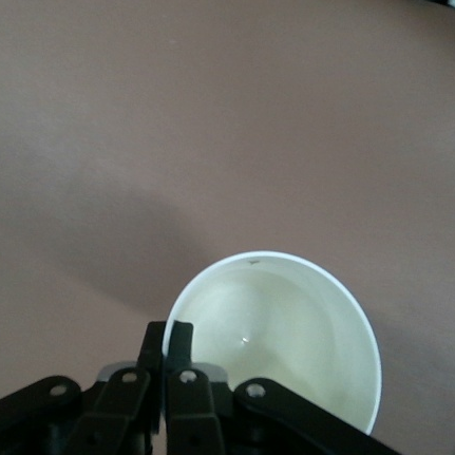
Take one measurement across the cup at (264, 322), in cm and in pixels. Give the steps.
True span ~ 7.5 cm
Edges: (179, 295), (379, 360)
Span in the image = sqrt((379 - 179)**2 + (360 - 295)**2) = 210 px
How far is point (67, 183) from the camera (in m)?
0.30
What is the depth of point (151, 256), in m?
0.29
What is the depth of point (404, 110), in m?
0.29
